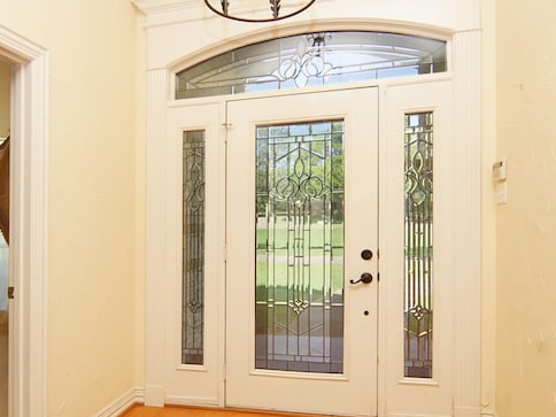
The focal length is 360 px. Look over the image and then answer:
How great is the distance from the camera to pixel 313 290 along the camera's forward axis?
8.20ft

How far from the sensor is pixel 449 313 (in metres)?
2.31

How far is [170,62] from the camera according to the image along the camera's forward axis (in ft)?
8.68

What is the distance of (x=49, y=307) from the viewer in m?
1.88

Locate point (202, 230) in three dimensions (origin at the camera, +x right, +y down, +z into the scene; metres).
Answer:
(-0.56, 0.16, 2.62)

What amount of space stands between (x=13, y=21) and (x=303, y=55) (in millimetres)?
1736

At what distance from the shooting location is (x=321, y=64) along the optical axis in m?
2.57

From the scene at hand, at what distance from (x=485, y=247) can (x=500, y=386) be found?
2.66ft

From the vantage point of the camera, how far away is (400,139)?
2407mm

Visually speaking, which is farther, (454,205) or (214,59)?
(214,59)

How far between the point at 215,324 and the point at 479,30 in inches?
102

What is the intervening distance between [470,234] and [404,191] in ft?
1.52

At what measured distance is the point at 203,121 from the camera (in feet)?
8.62

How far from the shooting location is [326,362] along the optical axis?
2458 millimetres

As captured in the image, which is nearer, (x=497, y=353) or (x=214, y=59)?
(x=497, y=353)

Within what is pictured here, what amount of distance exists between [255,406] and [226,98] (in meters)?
2.19

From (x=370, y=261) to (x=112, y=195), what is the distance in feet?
5.87

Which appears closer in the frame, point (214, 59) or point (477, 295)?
point (477, 295)

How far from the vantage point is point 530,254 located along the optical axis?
72.0 inches

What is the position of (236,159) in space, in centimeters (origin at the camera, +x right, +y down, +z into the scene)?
(-31, -35, 258)

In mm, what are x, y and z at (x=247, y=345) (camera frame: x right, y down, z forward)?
(-219, 964, 2526)
